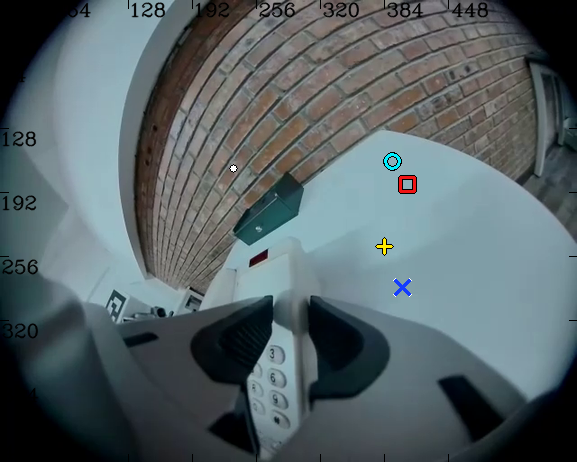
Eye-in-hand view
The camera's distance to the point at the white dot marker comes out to forty-five centimetres.
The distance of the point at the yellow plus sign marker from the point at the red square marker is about ten centimetres.
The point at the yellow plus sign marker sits fourteen centimetres from the camera.
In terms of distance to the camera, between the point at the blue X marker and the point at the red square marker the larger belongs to the point at the red square marker.
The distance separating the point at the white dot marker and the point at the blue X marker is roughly fifty-four centimetres.
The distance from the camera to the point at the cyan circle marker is twenty centimetres.
